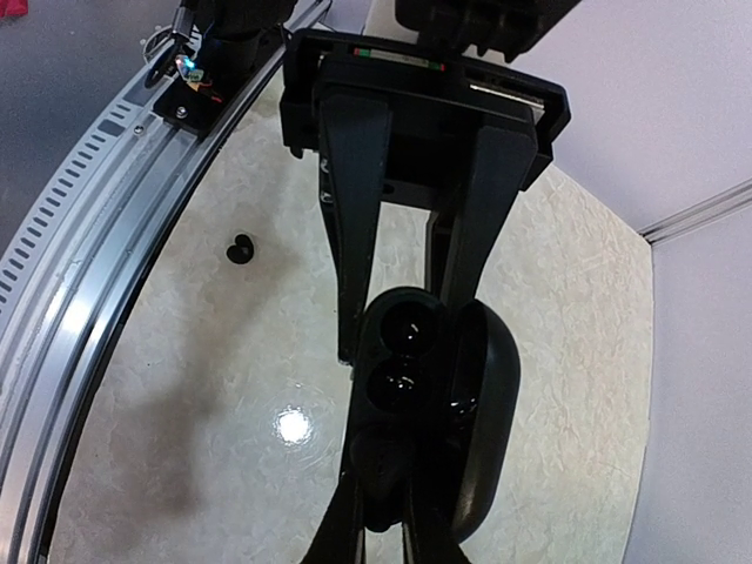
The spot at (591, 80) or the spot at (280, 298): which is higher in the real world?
The spot at (591, 80) is higher.
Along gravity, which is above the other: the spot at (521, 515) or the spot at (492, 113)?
The spot at (492, 113) is higher.
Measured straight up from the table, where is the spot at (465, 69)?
Its height is 271 millimetres.
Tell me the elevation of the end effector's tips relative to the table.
The drop is 247 millimetres.
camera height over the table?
It's 342 millimetres up.
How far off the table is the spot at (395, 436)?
Its height is 252 millimetres.
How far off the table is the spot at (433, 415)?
It's 254 millimetres up.
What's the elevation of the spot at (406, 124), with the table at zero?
It's 254 millimetres up.
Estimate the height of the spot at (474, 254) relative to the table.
It's 258 millimetres up.
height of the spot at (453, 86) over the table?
It's 270 millimetres up.
